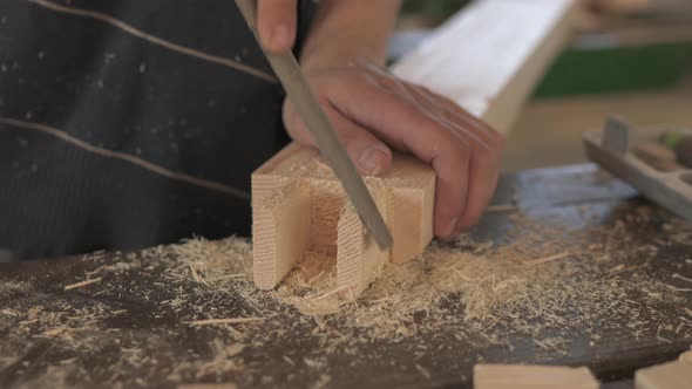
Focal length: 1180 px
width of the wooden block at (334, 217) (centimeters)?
Maybe 9.2 cm.

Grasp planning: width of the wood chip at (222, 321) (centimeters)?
I'd put it at 0.3 cm.

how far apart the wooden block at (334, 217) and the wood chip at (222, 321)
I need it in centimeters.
About 9.2 cm.

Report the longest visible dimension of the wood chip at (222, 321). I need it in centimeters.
3.7 cm end to end.

